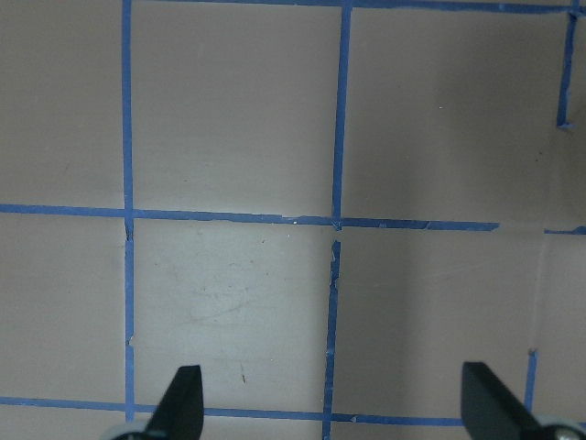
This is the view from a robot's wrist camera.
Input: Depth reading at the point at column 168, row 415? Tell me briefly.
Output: 0.114 m.
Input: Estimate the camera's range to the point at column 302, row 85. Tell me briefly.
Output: 0.467 m or so.
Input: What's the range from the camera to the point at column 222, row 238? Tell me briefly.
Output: Roughly 0.489 m.
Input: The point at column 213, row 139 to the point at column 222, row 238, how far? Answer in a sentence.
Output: The distance is about 0.112 m.
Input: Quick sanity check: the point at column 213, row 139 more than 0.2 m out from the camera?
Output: yes
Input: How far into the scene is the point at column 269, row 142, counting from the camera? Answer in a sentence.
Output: It's roughly 0.475 m from the lens.
